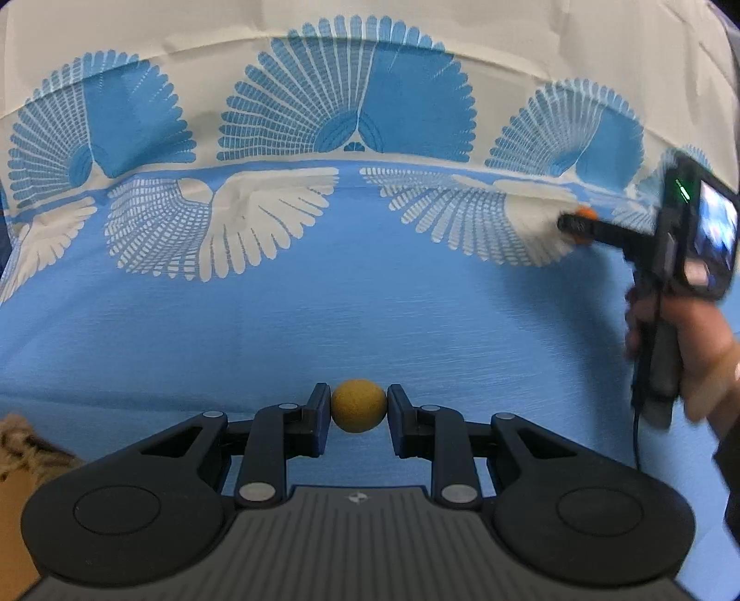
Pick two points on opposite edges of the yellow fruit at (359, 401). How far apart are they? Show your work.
Physical size: about 2.2 cm
Opposite edges: (359, 379), (359, 433)
Apparent size = 433 - 379 = 54 px
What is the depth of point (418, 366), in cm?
23.7
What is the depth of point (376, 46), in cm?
25.1
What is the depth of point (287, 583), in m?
0.038
